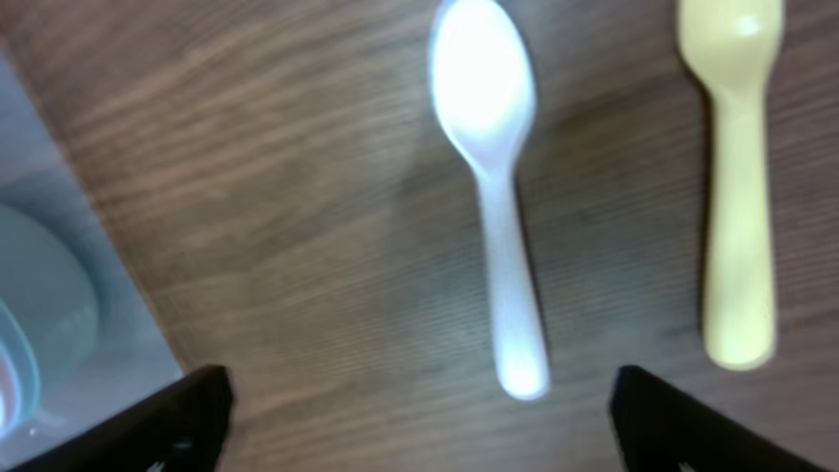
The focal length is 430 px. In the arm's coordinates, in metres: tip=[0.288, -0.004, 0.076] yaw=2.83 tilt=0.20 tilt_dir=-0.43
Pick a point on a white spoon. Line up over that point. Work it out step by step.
White spoon: pixel (481, 74)
Going straight down, the gripper lands at: (457, 240)
Error right in the image ≈ 0.006 m
Error up in the image ≈ 0.063 m
Image right, in the arm's axes = (cos(yaw), sin(yaw)) = (cos(2.83), sin(2.83)) = (-0.952, 0.307)
Image up, in the arm's axes = (-sin(yaw), cos(yaw)) = (-0.307, -0.952)
Move = error right · image right + error up · image up = 0.006 · (-0.952, 0.307) + 0.063 · (-0.307, -0.952) = (-0.025, -0.058) m
Target = tip + move = (0.288, -0.004) + (-0.025, -0.058) = (0.263, -0.062) m
Distance to move = √((-0.025)² + (-0.058)²) = 0.063 m
Already lined up (within 0.02 m)? 0.063 ≥ 0.02, so no
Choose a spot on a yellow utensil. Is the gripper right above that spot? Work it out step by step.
Yellow utensil: pixel (729, 28)
Going straight down, the gripper lands at: (457, 240)
Error right in the image ≈ 0.075 m
Error up in the image ≈ 0.076 m
Image right, in the arm's axes = (cos(yaw), sin(yaw)) = (cos(2.83), sin(2.83)) = (-0.952, 0.307)
Image up, in the arm's axes = (-sin(yaw), cos(yaw)) = (-0.307, -0.952)
Move = error right · image right + error up · image up = 0.075 · (-0.952, 0.307) + 0.076 · (-0.307, -0.952) = (-0.095, -0.049) m
Target = tip + move = (0.288, -0.004) + (-0.095, -0.049) = (0.193, -0.053) m
Distance to move = √((-0.095)² + (-0.049)²) = 0.107 m
Lined up (within 0.02 m)? 0.107 ≥ 0.02, so no
